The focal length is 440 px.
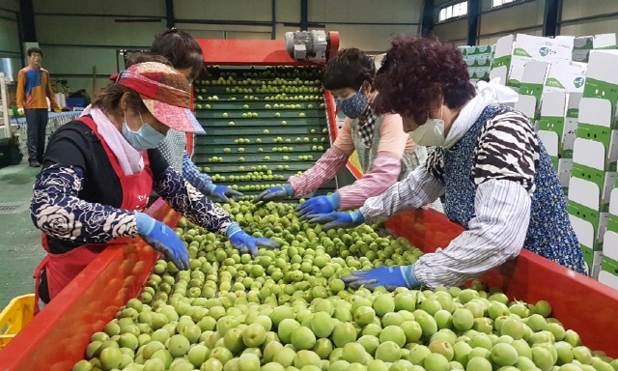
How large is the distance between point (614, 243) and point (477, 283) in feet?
8.51

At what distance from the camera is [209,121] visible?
173 inches

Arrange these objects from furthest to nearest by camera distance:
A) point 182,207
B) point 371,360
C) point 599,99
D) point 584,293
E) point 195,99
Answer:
point 195,99
point 599,99
point 182,207
point 584,293
point 371,360

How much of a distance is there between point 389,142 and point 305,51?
6.99 feet

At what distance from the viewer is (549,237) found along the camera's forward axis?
1.76 meters

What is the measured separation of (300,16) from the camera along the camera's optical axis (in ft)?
58.5

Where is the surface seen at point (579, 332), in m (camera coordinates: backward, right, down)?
(-1.46, 0.89, 0.48)

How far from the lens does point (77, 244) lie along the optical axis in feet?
5.93

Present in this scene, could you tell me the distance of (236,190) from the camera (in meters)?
3.57

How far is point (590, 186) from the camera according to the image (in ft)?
12.7

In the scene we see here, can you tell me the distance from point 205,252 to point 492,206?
1520 millimetres

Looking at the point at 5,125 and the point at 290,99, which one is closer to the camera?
the point at 290,99

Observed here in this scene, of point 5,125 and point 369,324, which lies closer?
point 369,324

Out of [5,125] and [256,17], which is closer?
[5,125]

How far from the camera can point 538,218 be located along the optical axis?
1.74 metres

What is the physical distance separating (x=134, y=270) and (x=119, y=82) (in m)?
0.79

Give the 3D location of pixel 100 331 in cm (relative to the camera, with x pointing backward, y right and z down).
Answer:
(-157, -73, 52)

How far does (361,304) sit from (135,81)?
1.21 metres

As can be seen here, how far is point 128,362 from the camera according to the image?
1.39 metres

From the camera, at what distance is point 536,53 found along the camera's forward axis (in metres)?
5.29

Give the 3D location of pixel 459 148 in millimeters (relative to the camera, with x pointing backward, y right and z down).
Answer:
(-1834, 619, -153)

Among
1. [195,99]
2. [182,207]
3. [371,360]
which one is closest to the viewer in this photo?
[371,360]

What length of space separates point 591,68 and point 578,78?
1361 mm
